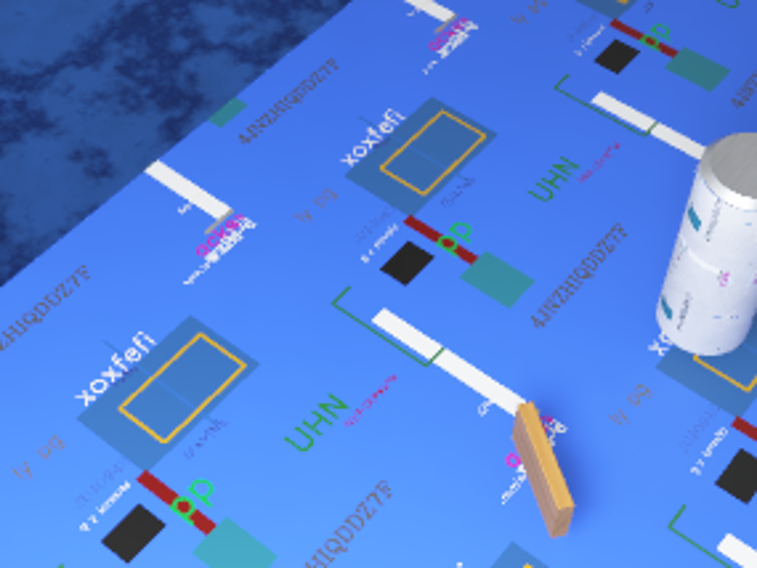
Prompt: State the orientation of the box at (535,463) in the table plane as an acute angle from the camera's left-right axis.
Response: 75 degrees.

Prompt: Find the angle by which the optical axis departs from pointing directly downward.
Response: 37 degrees.

